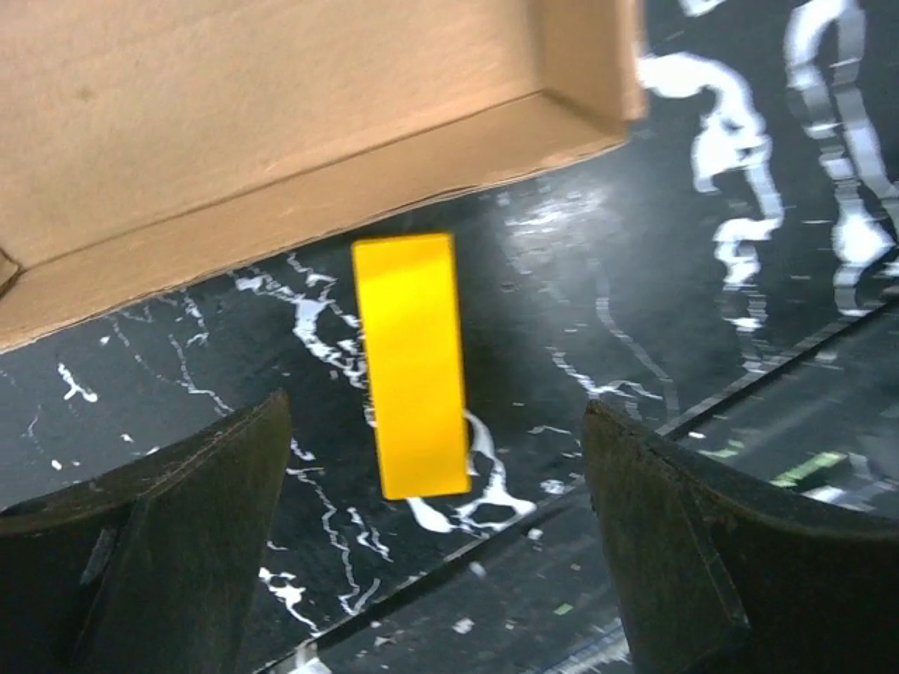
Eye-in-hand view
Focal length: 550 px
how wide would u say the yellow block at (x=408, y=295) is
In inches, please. 1.1 in
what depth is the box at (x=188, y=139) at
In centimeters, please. 15.9 cm
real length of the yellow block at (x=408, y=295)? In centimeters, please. 8.6 cm
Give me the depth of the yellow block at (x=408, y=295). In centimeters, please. 16.5 cm
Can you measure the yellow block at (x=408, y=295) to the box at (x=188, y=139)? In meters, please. 0.078 m
